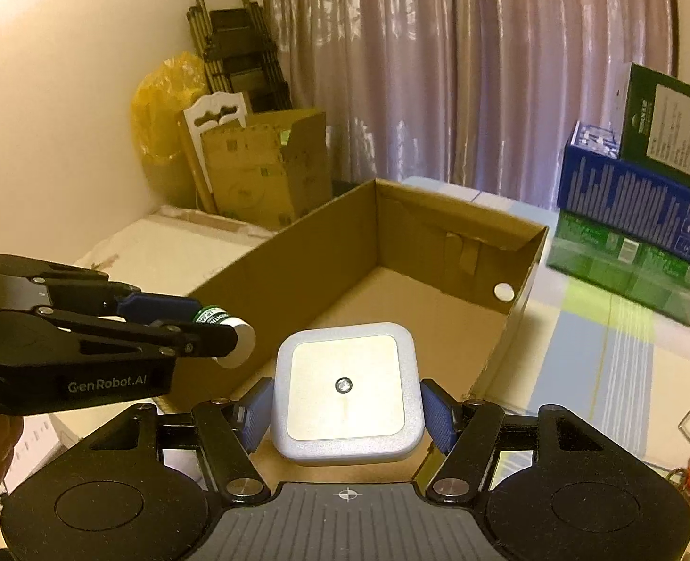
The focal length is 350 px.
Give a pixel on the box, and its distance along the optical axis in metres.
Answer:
[410, 314], 0.411 metres

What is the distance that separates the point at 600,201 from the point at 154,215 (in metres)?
1.63

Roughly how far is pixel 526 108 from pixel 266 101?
1.28 metres

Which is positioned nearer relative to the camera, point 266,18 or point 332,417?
point 332,417

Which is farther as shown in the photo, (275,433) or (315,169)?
(315,169)

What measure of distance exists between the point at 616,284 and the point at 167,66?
1.65m

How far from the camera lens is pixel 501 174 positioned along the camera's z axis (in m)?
1.37

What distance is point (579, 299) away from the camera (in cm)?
40.3

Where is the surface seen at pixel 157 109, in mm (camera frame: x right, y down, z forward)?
(-738, -689, 1141)

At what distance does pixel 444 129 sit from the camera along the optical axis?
1.40 metres

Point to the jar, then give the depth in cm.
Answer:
[242, 346], 20.0 cm

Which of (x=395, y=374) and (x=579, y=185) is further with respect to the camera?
(x=579, y=185)

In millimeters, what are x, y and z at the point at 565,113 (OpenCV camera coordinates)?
(841, -657, 1058)

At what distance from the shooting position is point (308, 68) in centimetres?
158.7

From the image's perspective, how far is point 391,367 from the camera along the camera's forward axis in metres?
0.14

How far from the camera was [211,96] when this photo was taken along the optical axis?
49.02 inches

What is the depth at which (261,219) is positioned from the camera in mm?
1254

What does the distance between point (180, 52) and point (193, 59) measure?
182 millimetres

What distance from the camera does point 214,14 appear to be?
4.215 ft
